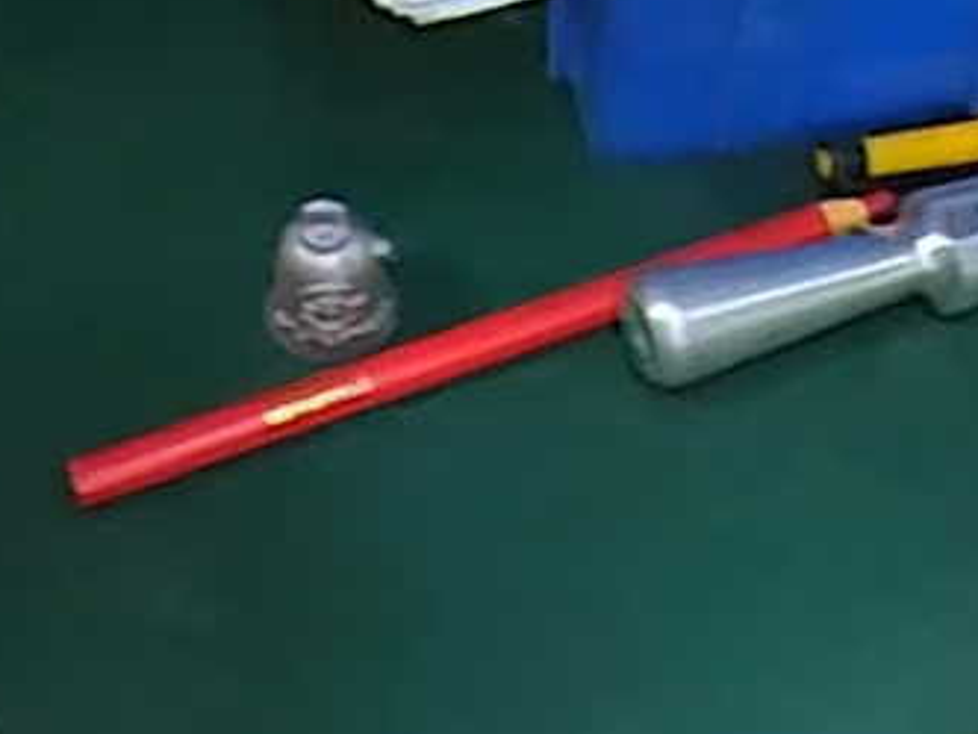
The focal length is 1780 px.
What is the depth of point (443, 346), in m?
0.34
